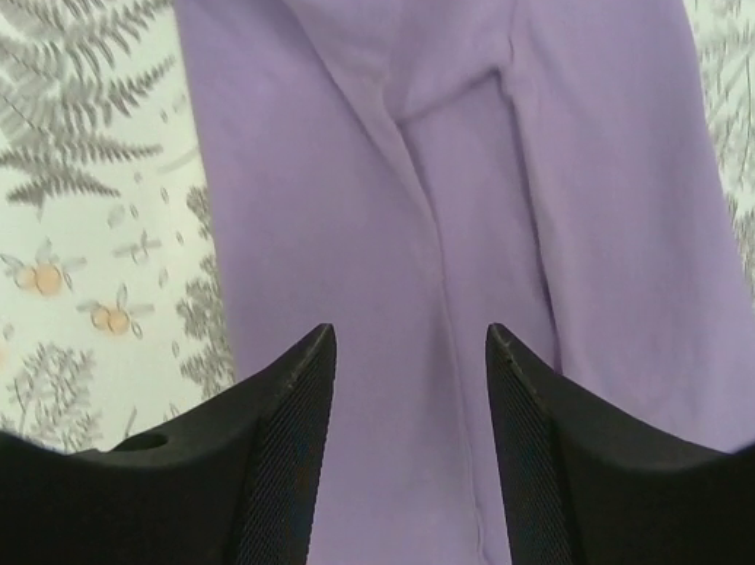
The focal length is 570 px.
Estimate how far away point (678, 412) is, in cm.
26.1
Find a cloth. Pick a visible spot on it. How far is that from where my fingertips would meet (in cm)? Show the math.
Where the fingertips would meet: pixel (409, 338), depth ≈ 14.9 cm
Cloth: pixel (448, 98), depth ≈ 27.0 cm
Forward = object depth − fingertip depth = 27.0 − 14.9 = 12.1 cm
Right of the fingertips ≈ 1.7 cm
Down from the fingertips ≈ -9.7 cm
Distance = √(forward² + right² + down²) = √(12.1² + 1.7² + (-9.7)²) = 15.6 cm
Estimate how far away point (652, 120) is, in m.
0.27
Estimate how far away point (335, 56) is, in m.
0.27
